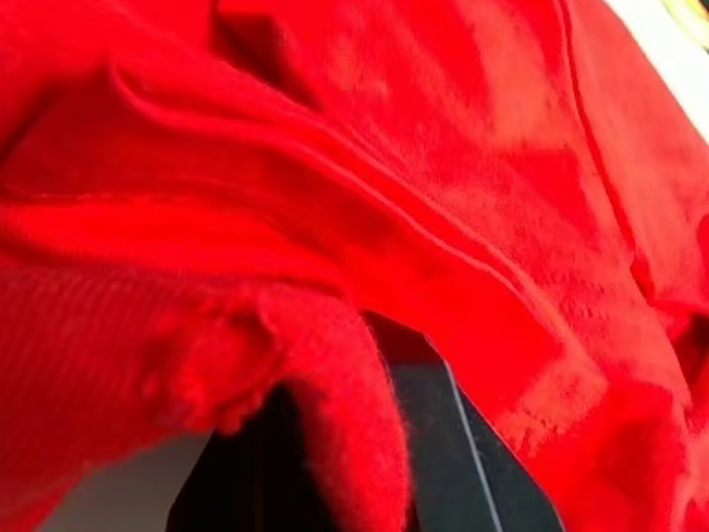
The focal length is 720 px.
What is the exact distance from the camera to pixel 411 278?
0.089 meters

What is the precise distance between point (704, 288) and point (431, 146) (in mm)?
119

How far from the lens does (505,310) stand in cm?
9.8

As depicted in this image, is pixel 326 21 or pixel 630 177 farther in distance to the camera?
pixel 630 177

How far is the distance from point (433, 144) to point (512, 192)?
0.076 ft

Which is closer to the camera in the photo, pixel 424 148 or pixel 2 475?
pixel 2 475

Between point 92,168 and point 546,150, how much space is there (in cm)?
10.0

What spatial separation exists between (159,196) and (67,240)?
0.011 meters

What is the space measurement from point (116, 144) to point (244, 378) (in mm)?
30

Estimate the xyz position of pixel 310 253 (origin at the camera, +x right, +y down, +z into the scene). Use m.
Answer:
(-0.005, -0.002, 0.084)

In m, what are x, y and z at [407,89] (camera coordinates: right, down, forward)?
(0.008, -0.028, 0.117)

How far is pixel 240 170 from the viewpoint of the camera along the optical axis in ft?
0.260

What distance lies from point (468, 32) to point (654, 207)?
9.3 cm

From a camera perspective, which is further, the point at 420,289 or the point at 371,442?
the point at 420,289

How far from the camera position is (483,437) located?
0.066 m

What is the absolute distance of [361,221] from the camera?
0.085 meters

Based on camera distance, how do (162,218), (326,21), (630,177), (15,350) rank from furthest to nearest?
1. (630,177)
2. (326,21)
3. (162,218)
4. (15,350)

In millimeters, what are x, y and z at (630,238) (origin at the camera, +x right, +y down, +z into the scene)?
(66, -7, 179)

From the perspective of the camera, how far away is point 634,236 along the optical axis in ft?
0.591

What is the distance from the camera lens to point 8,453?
0.189 ft

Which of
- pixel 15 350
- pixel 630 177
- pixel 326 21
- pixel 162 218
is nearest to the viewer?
pixel 15 350

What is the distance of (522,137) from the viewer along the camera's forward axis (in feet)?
0.460

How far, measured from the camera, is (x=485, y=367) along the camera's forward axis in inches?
3.86
